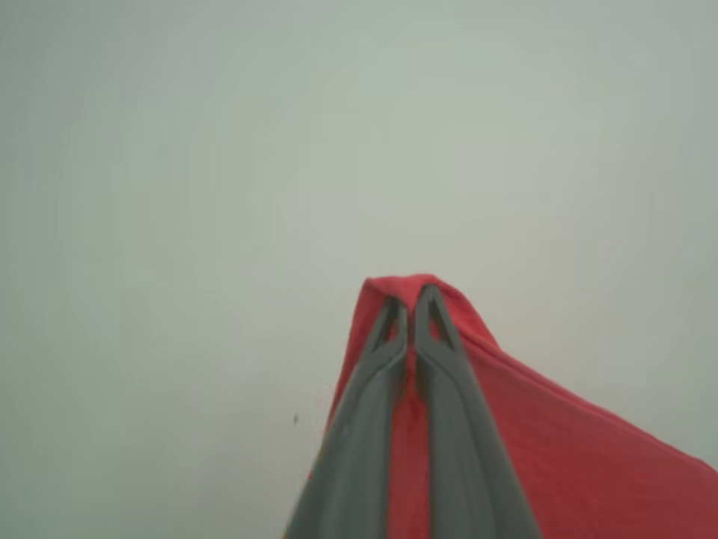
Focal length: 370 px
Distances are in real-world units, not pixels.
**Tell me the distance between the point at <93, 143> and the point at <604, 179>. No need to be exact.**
21 in

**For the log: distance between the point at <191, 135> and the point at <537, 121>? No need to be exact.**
15 in

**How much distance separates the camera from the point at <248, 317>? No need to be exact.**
13 in

